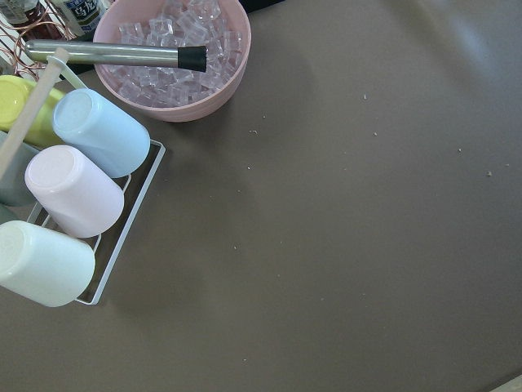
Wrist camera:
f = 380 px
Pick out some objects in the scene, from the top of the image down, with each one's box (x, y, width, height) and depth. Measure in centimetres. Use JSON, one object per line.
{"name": "copper wire rack", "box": [0, 0, 75, 80], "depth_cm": 59.2}
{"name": "clear ice cube", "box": [149, 18, 25, 17], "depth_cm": 50.6}
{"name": "clear ice cube", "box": [118, 23, 27, 15], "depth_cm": 50.5}
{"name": "clear ice cube", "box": [223, 31, 19, 21], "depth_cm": 50.5}
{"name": "metal muddler", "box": [24, 39, 182, 33], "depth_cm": 46.4}
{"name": "clear ice cube", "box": [206, 39, 18, 22], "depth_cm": 50.7}
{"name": "white wire cup rack", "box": [0, 56, 166, 249], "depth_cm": 49.7}
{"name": "yellow-green plastic cup", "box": [0, 75, 64, 73], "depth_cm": 37.5}
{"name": "clear ice cube", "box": [117, 79, 24, 23], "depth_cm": 48.3}
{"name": "clear ice cube", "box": [166, 85, 23, 21], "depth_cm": 49.1}
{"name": "light blue plastic cup", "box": [53, 88, 97, 90], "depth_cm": 36.6}
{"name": "pale mint plastic cup", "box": [0, 220, 95, 87], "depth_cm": 35.3}

